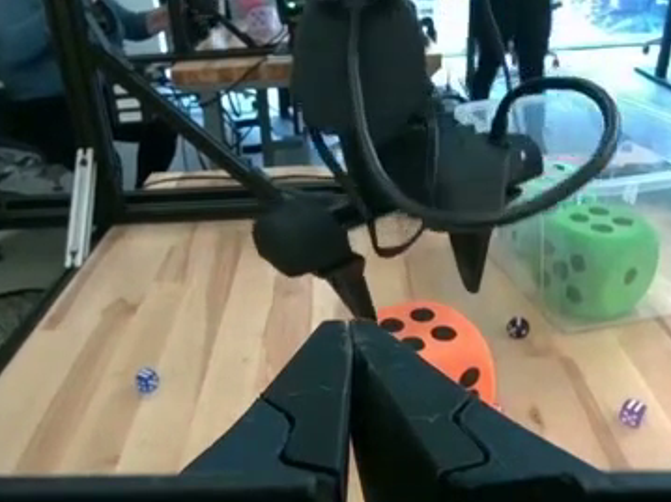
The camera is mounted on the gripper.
up or down, gripper frame, gripper line to the tiny purple die at (632, 411), how far
Report lengths in cm. Tell me briefly.
=> 20.3 centimeters down in the tool frame.
What is the fingertip distance to the green die at (599, 237)? Report lengths in cm. Tell me briefly.
=> About 44.3 centimeters.
remaining gripper advance to the tiny purple die at (632, 411)? Report lengths in cm. Tell me briefly.
=> 26.6 centimeters forward.
You're trying to reach the tiny purple die at (632, 411). Move left or right? Tell me briefly.
=> Hmm, right.
